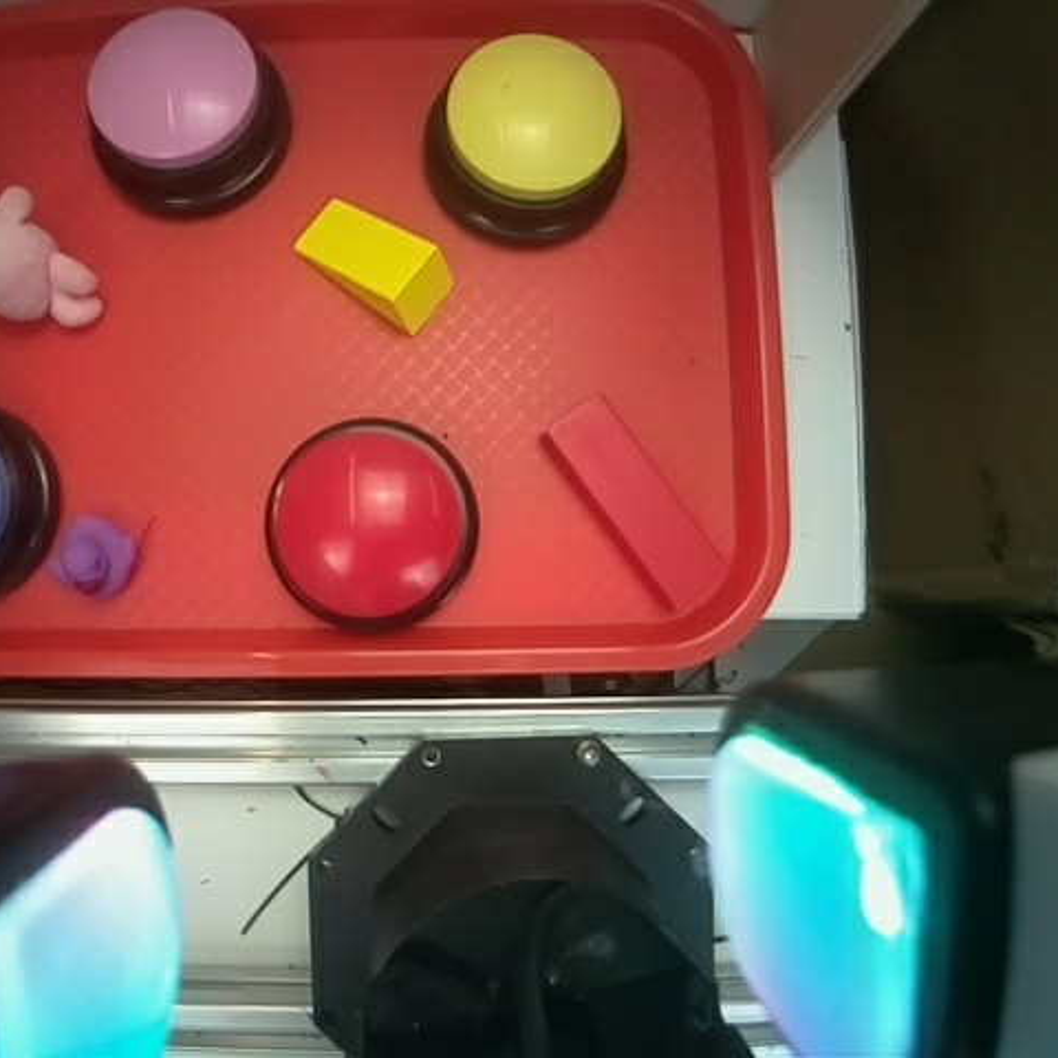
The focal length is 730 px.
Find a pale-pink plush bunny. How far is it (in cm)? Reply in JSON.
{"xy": [1, 250], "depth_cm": 29.6}
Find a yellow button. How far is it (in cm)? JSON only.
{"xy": [532, 128], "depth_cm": 29.6}
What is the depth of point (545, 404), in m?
0.326
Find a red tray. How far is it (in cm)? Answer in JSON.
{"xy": [221, 505], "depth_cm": 31.6}
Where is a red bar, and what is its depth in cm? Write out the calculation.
Position in the image: (635, 501)
Edges: (569, 414), (706, 596)
Apparent span = √((706 − 569)² + (596 − 414)²) = 228 px
True span ≈ 10.0 cm
Distance from the camera = focal length × true span / apparent span = 730 × 10.0 / 228 = 32.0 cm
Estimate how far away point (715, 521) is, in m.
0.326
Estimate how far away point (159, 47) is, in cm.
29.0
